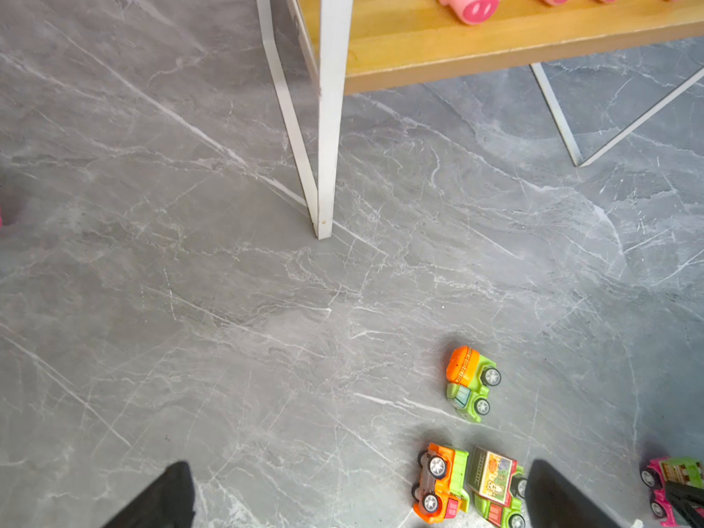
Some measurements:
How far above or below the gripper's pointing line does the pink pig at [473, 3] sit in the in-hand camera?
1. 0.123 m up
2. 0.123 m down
1
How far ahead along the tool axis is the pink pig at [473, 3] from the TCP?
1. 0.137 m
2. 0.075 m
1
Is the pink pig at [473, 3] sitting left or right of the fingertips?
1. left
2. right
2
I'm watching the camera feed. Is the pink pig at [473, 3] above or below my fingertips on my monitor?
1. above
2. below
1
